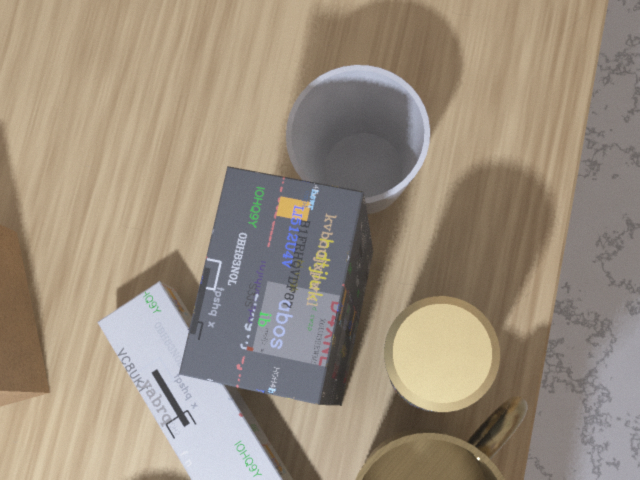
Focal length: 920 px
<question>Where along the depth axis is pixel 363,259, counting from the camera (cm)? Tell me briefly.</question>
<answer>49.0 centimeters, roughly.</answer>
<question>Need depth of the can at 441,354 from the camera. (in cm) Tell me briefly.</question>
<answer>About 41.7 centimeters.</answer>
<question>Which of pixel 34,397 or the box at 281,288 is the shorter distance from the camera? Answer in a sentence.</question>
<answer>The box at 281,288 is the nearer one.</answer>
<question>Please determine how far apart the can at 441,354 and pixel 363,259 are. (in cm) Tell me briefly.</question>
<answer>About 9.0 centimeters apart.</answer>
<question>Quick one: pixel 104,303 nearer the lens than pixel 452,330? True or false?</question>
<answer>False.</answer>
<question>Estimate depth: the cup at 359,133. (in cm) Tell me briefly.</question>
<answer>Somewhere near 57.4 centimeters.</answer>
<question>What's the spatial distance between the box at 281,288 and the mug at 445,454 (cm)? Tell me briefly.</question>
<answer>19.1 centimeters</answer>
